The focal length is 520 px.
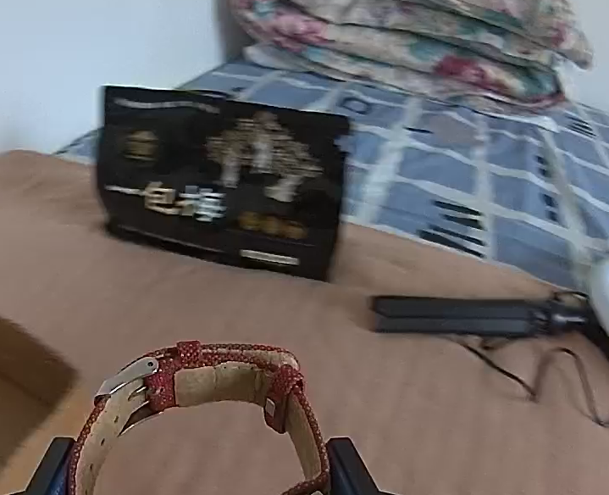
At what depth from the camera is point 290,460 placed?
0.319 m

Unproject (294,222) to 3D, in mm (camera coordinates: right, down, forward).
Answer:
(-9, -22, 452)

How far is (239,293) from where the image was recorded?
1.483 feet

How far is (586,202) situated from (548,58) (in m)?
0.339

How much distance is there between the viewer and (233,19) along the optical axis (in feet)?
3.739

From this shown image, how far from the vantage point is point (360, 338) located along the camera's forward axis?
424 mm

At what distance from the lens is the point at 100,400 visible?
109 mm

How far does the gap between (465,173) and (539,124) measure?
40.3 cm

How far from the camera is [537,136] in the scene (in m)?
0.958

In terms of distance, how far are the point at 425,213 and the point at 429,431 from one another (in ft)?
1.108

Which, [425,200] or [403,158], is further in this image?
[403,158]

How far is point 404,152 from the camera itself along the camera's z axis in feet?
2.592

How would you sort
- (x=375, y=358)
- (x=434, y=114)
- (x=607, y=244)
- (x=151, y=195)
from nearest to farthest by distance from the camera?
(x=375, y=358) < (x=151, y=195) < (x=607, y=244) < (x=434, y=114)

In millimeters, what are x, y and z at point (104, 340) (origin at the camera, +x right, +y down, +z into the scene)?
(-157, 72, 387)

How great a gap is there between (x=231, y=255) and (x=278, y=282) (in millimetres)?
51

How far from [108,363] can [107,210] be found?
7.01 inches

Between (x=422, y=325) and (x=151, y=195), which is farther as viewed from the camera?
(x=151, y=195)

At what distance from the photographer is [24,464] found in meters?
0.230

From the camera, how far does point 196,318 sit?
0.420 meters

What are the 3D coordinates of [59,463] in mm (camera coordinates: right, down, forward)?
(-50, 44, 92)

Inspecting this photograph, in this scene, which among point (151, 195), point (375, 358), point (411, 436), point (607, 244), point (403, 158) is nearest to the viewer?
point (411, 436)

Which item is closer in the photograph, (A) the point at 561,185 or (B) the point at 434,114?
(A) the point at 561,185

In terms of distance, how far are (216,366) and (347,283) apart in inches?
14.45
